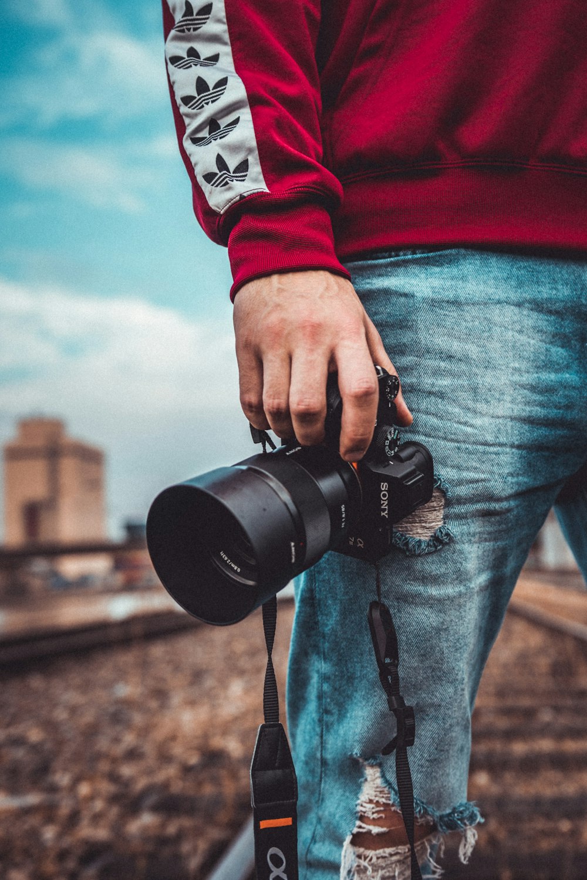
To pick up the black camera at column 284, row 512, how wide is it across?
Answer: about 10.6 centimeters
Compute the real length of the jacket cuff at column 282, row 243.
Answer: about 7.7 centimeters
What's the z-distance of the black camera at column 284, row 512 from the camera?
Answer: about 50.8 centimeters
